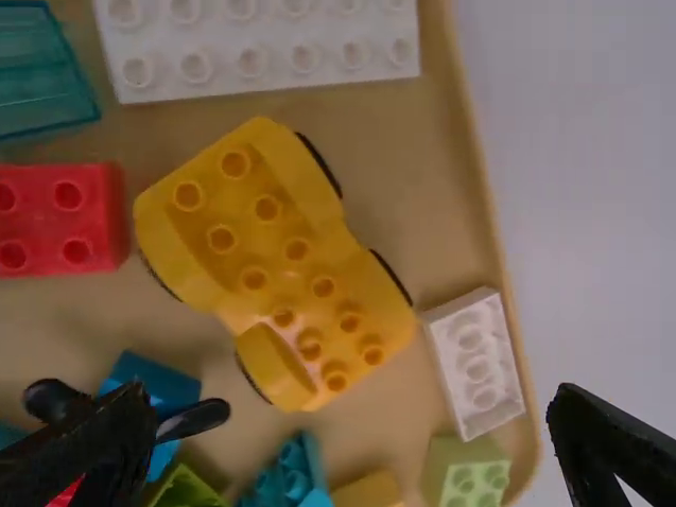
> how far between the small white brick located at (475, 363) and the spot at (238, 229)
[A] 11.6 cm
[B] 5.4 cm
A
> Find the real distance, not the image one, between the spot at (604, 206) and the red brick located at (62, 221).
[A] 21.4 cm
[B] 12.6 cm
A
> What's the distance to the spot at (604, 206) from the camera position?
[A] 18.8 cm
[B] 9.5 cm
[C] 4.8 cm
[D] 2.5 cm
A
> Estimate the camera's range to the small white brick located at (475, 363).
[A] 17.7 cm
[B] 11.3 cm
A
